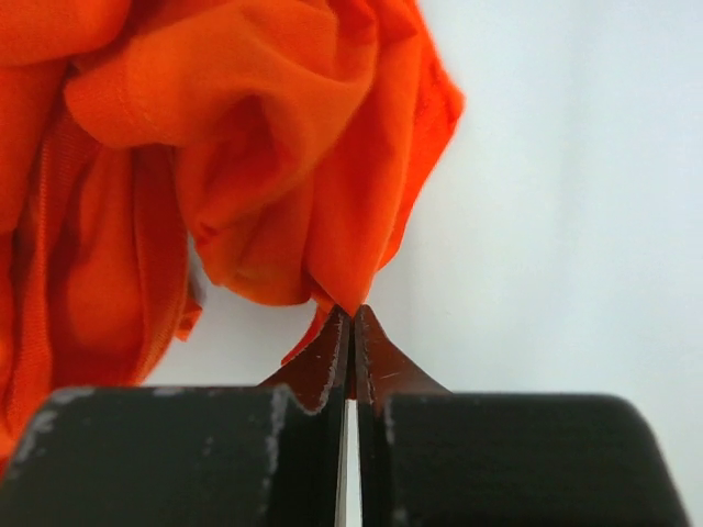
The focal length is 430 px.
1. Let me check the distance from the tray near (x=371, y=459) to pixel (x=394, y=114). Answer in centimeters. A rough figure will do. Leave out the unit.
not in the image
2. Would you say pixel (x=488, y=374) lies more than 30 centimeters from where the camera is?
no
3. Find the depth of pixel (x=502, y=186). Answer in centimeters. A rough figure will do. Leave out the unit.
20
